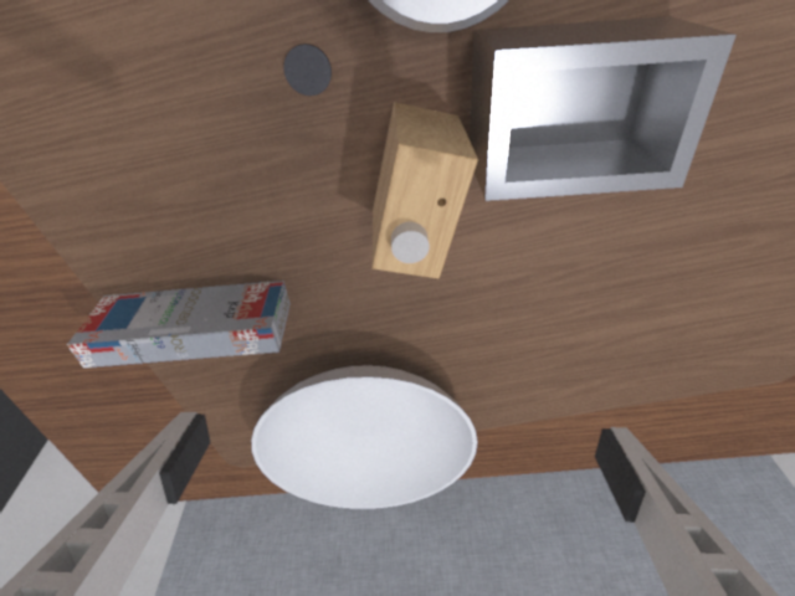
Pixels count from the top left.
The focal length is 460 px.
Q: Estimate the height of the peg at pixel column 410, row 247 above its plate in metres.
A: 0.009 m
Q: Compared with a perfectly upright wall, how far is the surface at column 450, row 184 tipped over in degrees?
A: 90 deg
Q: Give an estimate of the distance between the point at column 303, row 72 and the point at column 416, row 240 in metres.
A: 0.105 m
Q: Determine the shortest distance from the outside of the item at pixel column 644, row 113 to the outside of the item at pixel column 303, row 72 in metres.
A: 0.072 m
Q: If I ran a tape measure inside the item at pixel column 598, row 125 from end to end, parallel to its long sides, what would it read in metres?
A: 0.079 m
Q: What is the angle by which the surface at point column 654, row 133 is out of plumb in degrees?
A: 0 deg
